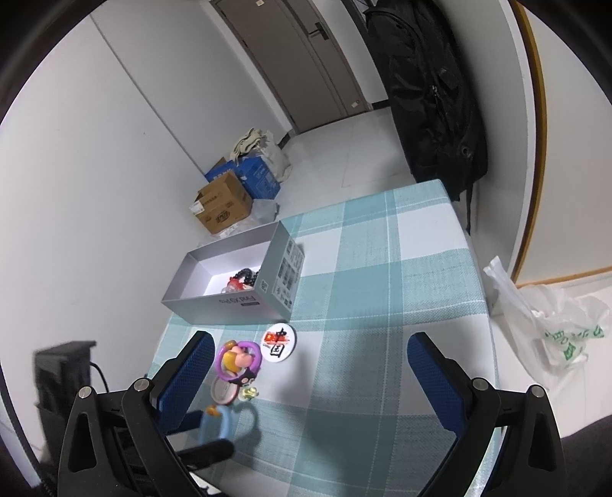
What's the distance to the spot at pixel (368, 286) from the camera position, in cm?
About 22.8 cm
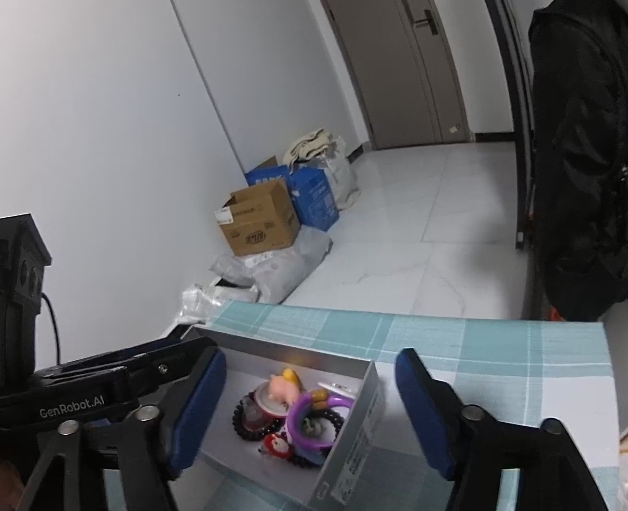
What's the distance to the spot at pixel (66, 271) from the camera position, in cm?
About 69.0 cm
